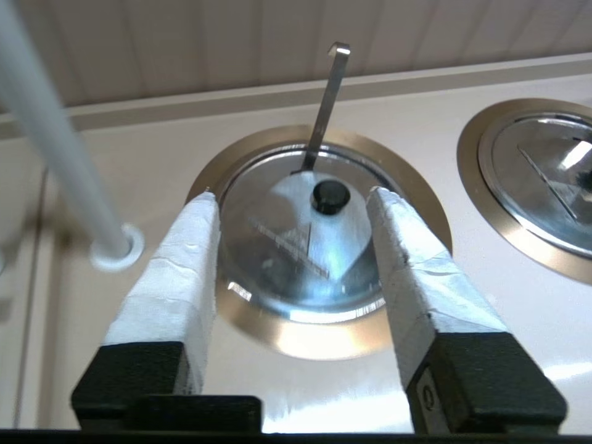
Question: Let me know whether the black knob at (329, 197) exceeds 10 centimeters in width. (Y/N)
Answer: N.

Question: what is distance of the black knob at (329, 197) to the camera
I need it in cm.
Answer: 46.6

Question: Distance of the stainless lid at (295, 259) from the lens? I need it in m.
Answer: 0.448

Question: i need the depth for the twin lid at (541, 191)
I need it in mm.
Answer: 495

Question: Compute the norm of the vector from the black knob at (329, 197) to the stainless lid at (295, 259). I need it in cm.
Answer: 8.4

